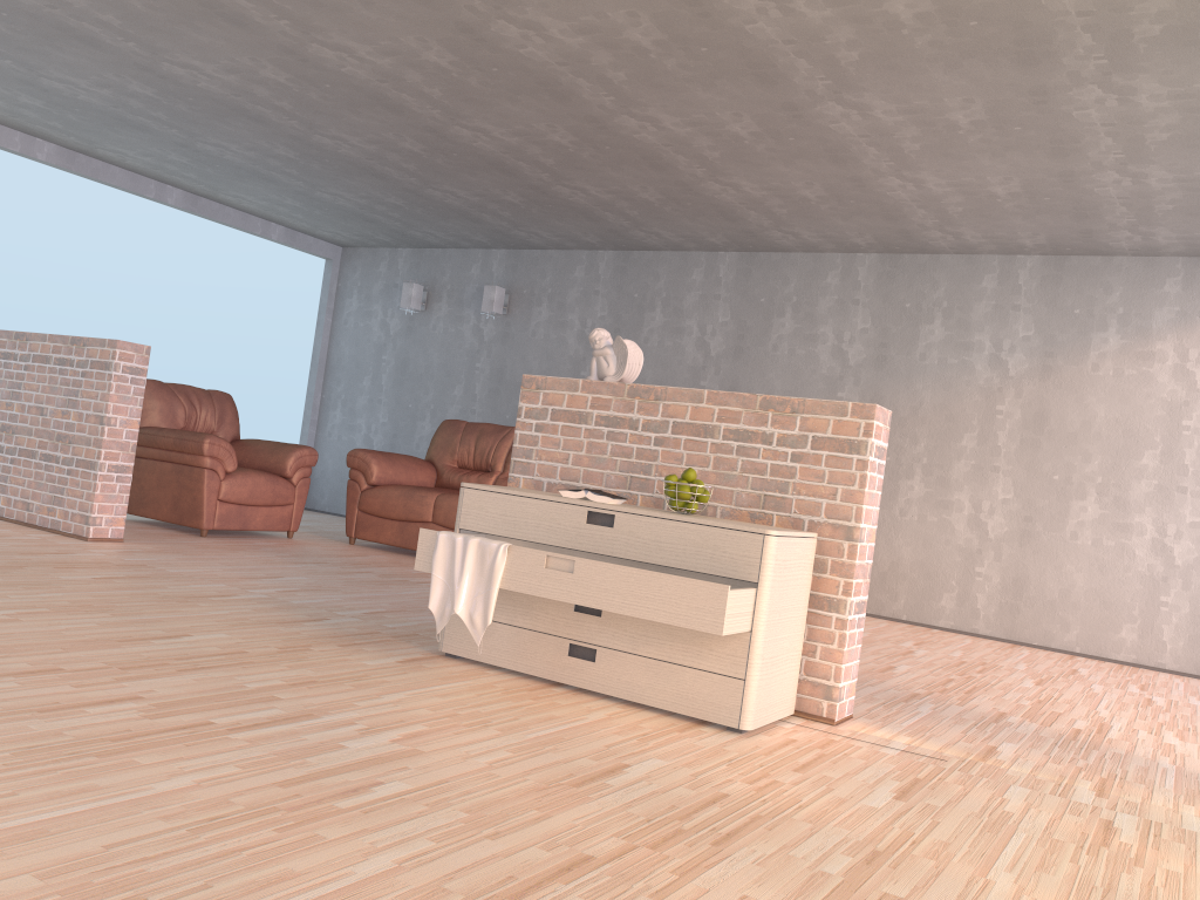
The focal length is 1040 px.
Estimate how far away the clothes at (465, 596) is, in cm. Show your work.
Edge pixels: (506, 542), (480, 652)
Real size ≈ 36.5 cm
Apparent size = √((506 - 480)² + (652 - 542)²) = 113 px
Distance = focal length × real size / apparent size = 1040 × 36.5 / 113 = 335.9 cm
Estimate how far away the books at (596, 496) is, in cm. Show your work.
Edge pixels: (558, 490), (626, 500)
Real size ≈ 23.5 cm
Apparent size = √((626 - 558)² + (500 - 490)²) = 69 px
Distance = focal length × real size / apparent size = 1040 × 23.5 / 69 = 354.2 cm
